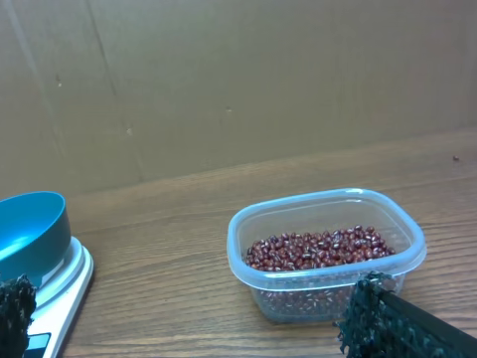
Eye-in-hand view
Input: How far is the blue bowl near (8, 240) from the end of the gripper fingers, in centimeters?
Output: 42.4
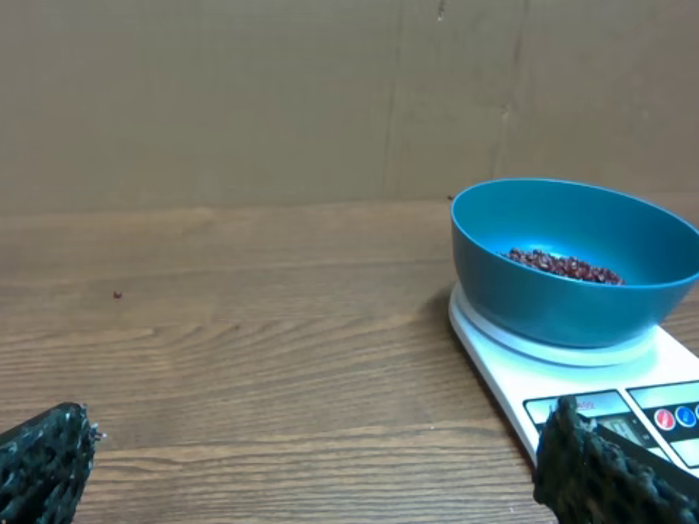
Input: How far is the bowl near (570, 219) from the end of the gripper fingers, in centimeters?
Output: 37.9
